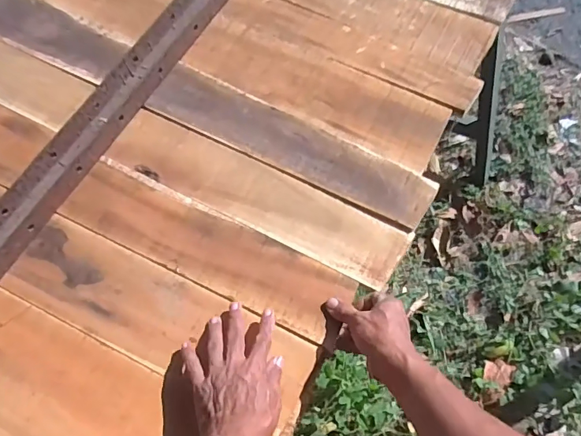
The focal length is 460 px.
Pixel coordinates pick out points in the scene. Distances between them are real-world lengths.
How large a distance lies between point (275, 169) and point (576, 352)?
1094 mm

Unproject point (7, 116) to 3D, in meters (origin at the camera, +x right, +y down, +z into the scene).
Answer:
(-0.446, -0.156, 0.747)

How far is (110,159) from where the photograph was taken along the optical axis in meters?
0.69

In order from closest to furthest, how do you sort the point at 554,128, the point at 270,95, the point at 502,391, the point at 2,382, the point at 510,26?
the point at 2,382
the point at 270,95
the point at 502,391
the point at 554,128
the point at 510,26

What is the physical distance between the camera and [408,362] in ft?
1.51

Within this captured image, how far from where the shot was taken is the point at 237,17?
0.82 meters

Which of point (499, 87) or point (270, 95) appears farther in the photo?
point (499, 87)

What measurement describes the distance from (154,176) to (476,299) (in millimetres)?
1048

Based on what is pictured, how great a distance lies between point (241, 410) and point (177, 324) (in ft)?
0.55

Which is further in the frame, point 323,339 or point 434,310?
point 434,310

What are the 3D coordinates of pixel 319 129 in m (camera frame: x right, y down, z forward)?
(0.045, -0.129, 0.704)

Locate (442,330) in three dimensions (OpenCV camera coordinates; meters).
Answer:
(0.441, 0.327, 1.295)

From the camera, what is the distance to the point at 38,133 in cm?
72.7

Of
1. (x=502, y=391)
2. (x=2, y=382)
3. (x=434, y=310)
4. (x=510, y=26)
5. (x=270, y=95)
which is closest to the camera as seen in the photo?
(x=2, y=382)

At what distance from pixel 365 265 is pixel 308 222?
3.87 inches

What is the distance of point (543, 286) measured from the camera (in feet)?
4.38

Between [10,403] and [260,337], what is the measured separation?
320 mm

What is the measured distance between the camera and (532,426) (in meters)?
1.17

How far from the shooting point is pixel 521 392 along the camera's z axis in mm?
1193

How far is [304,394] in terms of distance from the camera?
1.797 feet

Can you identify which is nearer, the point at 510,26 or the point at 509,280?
the point at 509,280

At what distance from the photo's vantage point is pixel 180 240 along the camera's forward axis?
62.6 centimetres

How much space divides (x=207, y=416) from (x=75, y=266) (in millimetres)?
287
